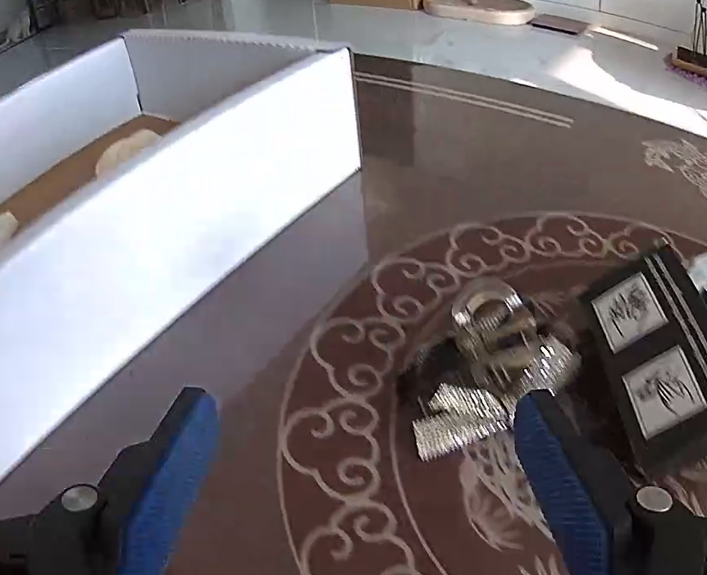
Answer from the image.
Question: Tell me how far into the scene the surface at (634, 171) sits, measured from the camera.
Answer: Approximately 0.359 metres.

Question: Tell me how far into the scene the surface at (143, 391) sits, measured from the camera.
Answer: Approximately 0.255 metres.

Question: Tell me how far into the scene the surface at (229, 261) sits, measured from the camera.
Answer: Approximately 0.314 metres.

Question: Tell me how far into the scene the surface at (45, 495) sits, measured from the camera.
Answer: Approximately 0.210 metres.

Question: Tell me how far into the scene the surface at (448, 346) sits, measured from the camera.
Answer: Approximately 0.214 metres.

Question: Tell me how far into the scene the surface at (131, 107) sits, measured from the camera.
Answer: Approximately 0.510 metres.

